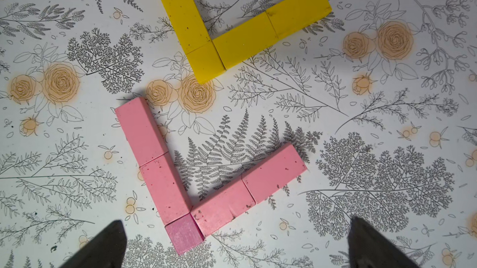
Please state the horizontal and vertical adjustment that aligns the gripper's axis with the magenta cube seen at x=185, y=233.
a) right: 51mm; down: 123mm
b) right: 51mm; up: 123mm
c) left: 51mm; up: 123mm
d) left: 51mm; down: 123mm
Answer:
d
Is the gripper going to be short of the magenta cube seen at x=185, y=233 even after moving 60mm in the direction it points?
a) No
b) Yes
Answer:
b
